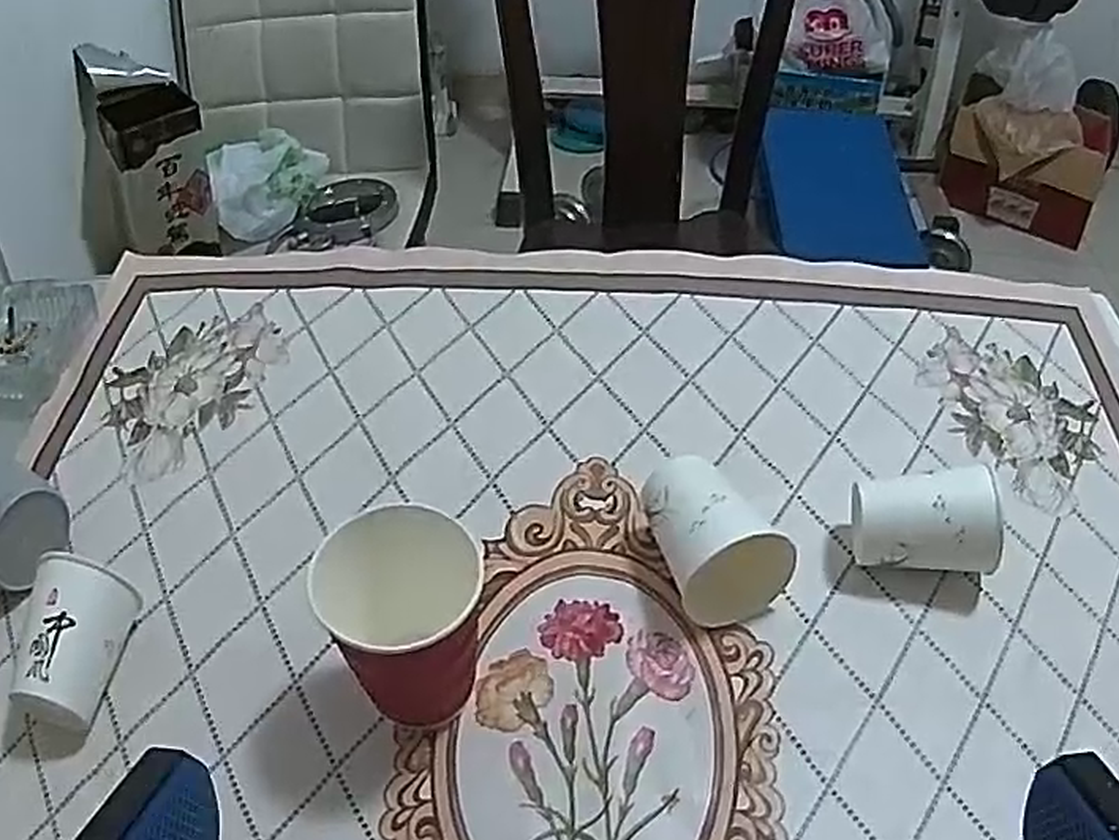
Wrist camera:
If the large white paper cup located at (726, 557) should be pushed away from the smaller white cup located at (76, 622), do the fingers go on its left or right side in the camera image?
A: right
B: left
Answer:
B
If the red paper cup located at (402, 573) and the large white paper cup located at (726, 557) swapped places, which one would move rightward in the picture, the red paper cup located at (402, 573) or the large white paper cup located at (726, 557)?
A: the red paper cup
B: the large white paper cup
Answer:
A
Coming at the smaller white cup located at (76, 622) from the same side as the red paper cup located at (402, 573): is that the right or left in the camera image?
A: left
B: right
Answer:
B
